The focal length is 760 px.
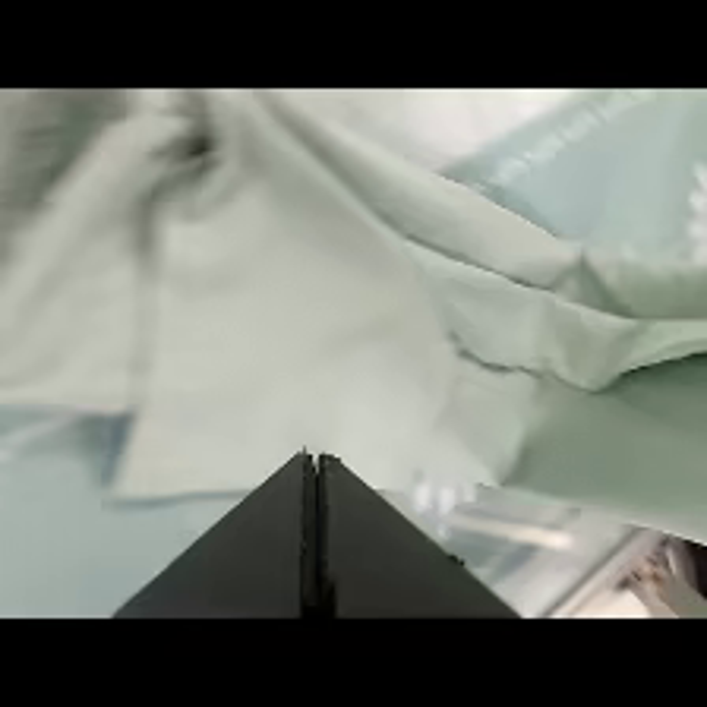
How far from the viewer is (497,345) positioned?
18.00 inches

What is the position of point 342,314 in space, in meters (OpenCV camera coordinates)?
(0.007, -0.027, 0.390)

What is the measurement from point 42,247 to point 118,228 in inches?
1.23

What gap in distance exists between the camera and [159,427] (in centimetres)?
34.7

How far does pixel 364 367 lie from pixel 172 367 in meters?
0.109

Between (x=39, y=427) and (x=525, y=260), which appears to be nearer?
(x=39, y=427)

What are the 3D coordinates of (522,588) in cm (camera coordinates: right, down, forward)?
(13.1, 15.1, 51.4)

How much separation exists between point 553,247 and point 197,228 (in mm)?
238

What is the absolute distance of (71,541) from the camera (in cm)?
33.6

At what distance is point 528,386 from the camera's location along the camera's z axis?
483mm

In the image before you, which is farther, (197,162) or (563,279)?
(563,279)

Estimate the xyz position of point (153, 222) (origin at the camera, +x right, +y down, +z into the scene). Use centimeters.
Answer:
(-7.4, -6.1, 32.0)

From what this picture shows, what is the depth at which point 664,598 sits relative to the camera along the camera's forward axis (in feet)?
1.916

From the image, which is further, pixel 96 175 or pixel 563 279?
pixel 563 279

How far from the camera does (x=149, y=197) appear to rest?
12.44 inches

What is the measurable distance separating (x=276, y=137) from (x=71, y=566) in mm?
214

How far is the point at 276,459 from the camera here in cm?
38.6

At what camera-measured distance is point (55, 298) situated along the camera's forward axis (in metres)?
0.306

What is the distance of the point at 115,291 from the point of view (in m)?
0.319

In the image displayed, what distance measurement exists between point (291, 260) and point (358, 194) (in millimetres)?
49
